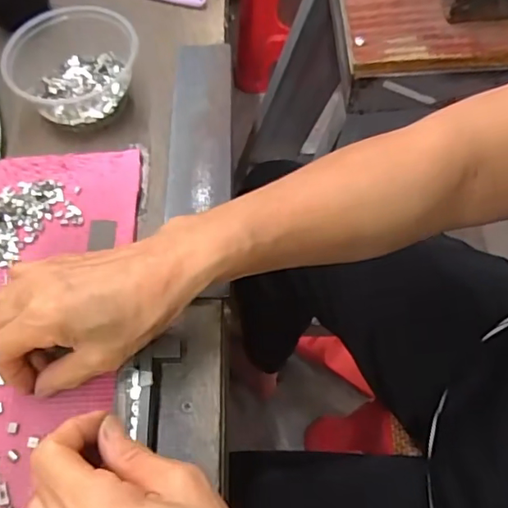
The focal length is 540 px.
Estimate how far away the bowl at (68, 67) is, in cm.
44.7
